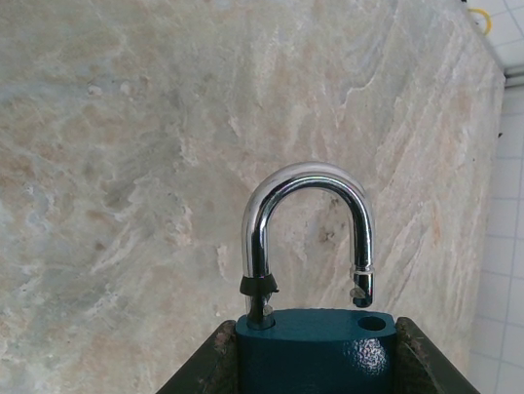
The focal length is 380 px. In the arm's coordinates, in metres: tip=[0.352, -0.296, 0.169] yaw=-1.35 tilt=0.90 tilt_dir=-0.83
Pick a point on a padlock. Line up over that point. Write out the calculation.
Padlock: pixel (319, 374)
Where the gripper would land: (92, 257)
Gap right in the image ≈ -0.011 m (measured in the arm's xy plane; from this camera angle, the point appears right of the landing spot)
Gap up in the image ≈ -0.001 m
Image right, in the arm's axes = (cos(yaw), sin(yaw)) = (cos(-1.35), sin(-1.35)) = (0.219, -0.976)
Image up, in the arm's axes = (-sin(yaw), cos(yaw)) = (0.976, 0.219)
Move = gap right × image right + gap up × image up = -0.011 × (0.219, -0.976) + (-0.001) × (0.976, 0.219) = (-0.003, 0.011) m
New position = tip + move = (0.352, -0.296) + (-0.003, 0.011) = (0.349, -0.285) m
Distance to move = √((-0.003)² + 0.011²) = 0.011 m
Lined up before moving (within 0.02 m)? 0.011 < 0.02, so yes
